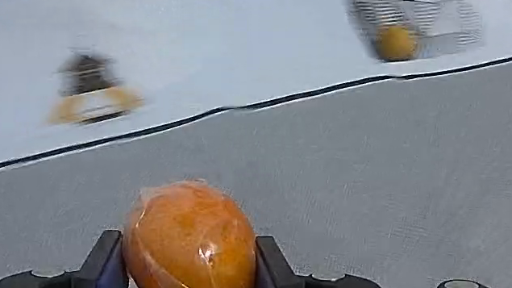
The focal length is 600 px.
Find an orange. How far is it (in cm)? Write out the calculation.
Position in the image: (188, 238)
Edge pixels: (139, 287), (247, 219)
Size in the image = √((247 − 139)² + (287 − 219)²) = 128 px
True size ≈ 2.8 cm
Distance = focal length × true size / size in the image = 600 × 2.8 / 128 = 13.1 cm
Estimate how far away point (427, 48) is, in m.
0.44
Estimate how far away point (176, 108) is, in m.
0.39
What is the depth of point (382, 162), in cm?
32.9
